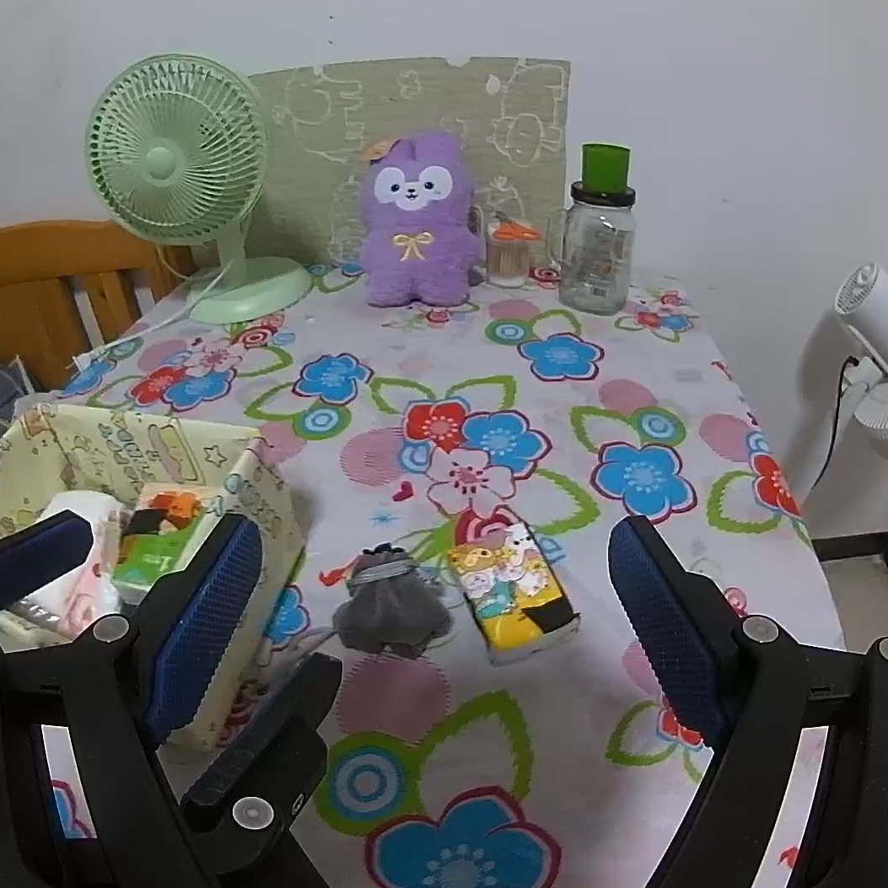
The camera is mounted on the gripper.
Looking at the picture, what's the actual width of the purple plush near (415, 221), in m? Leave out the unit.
0.127
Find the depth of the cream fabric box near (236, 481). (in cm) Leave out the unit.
23.8
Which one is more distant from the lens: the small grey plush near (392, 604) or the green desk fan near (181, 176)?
green desk fan
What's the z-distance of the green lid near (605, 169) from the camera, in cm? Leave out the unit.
49.5
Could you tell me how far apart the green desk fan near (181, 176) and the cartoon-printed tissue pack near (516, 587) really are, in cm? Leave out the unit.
47.9
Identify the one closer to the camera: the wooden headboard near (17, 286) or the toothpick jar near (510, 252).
toothpick jar
